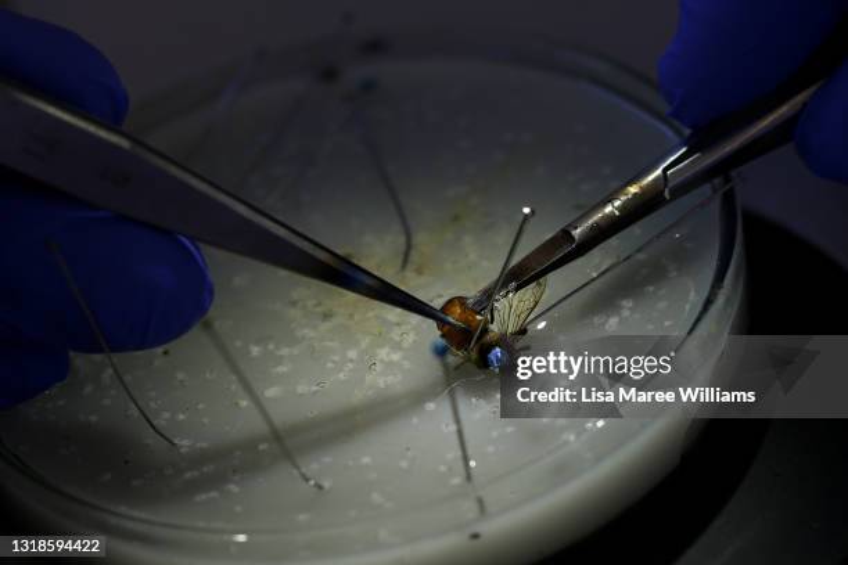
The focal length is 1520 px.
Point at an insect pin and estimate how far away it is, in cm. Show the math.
Pixel: (492, 320)
Edges: (463, 359), (532, 211)
Span in the image = √((532 − 463)² + (359 − 211)²) = 163 px
True span ≈ 1.4 cm
Distance from the camera = focal length × true span ÷ span in the image = 1520 × 1.4 ÷ 163 = 13.1 cm
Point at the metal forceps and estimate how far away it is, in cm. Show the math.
Pixel: (681, 171)
Edges: (470, 306), (847, 54)
Span in the image = √((847 − 470)² + (306 − 54)²) = 453 px
True span ≈ 3.9 cm
Distance from the camera = focal length × true span ÷ span in the image = 1520 × 3.9 ÷ 453 = 13.1 cm
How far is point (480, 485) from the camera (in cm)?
12.1
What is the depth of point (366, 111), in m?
0.170
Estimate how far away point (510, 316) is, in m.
0.132
